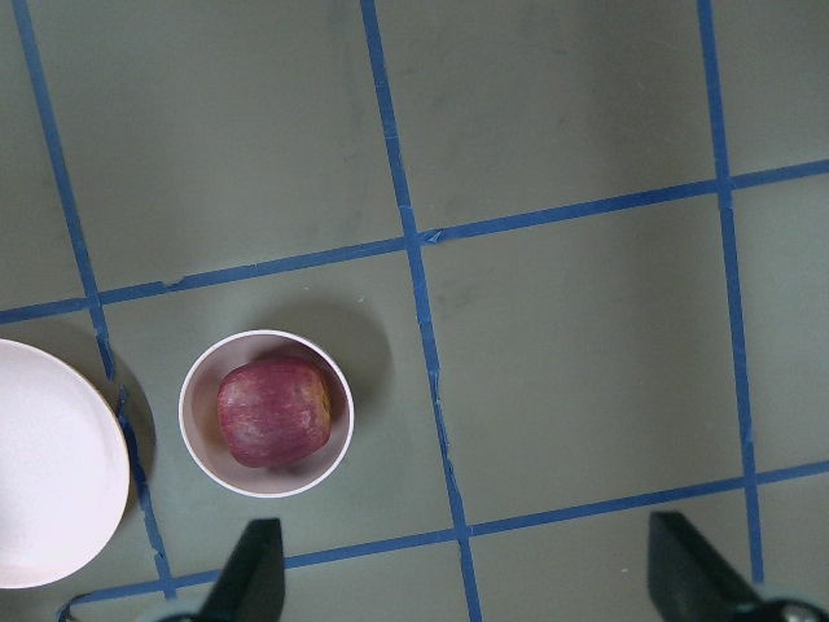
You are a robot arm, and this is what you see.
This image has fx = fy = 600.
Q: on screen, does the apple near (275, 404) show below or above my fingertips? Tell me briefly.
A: In the image, the apple near (275, 404) is above the fingertips.
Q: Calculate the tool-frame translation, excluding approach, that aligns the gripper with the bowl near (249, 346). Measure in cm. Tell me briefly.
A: Just 13.6 centimetres left and 0.5 centimetres up.
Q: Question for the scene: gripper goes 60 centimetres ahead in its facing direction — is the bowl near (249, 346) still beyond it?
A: no
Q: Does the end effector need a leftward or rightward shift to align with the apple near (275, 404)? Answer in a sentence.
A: That's left.
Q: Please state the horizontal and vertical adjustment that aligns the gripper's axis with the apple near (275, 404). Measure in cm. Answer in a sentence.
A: The gripper should go 10.8 centimetres left and 2.7 centimetres down.
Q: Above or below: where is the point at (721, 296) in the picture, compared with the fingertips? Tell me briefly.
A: In the picture, the point at (721, 296) is above the fingertips.
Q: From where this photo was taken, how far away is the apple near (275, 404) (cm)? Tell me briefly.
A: About 39.7 centimetres from the camera.
